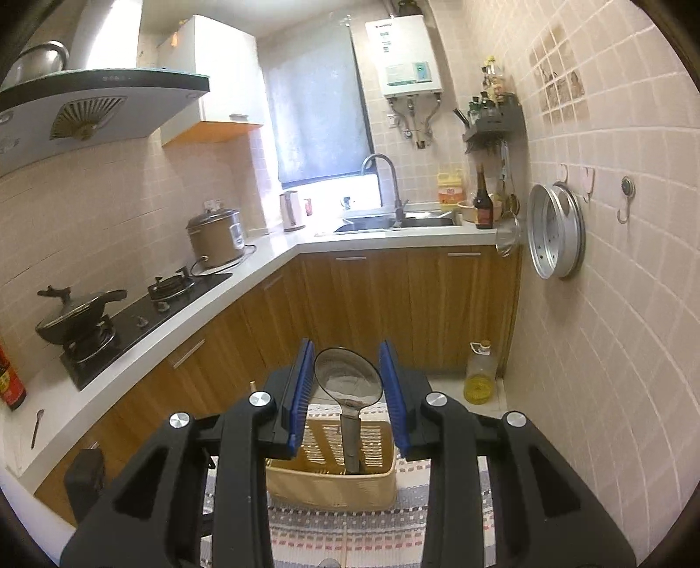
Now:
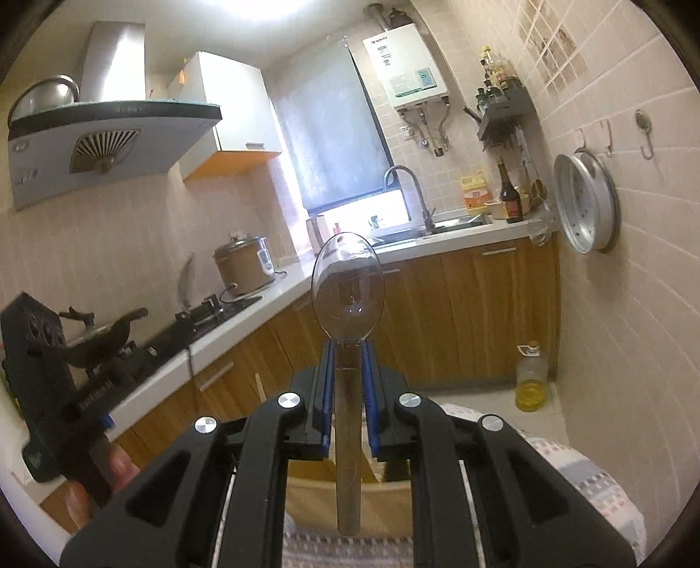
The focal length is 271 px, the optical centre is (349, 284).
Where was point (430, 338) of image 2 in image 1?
[388, 325]
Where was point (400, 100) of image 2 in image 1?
[392, 89]
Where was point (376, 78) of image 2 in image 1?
[372, 63]
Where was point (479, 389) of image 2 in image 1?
[430, 377]
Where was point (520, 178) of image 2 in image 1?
[497, 186]
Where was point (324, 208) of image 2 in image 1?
[299, 183]
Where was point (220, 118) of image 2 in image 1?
[207, 90]
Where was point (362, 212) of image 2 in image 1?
[336, 191]
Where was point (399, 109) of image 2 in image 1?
[389, 98]
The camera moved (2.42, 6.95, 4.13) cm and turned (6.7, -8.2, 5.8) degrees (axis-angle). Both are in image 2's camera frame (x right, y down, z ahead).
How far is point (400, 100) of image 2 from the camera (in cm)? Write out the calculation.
In image 1: (392, 89)
Lens distortion: too large to triangulate
Depth by eye ≈ 123.7 cm
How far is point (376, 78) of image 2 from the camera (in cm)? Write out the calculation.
In image 1: (372, 63)
Lens distortion: too large to triangulate
Depth by eye ≈ 133.2 cm
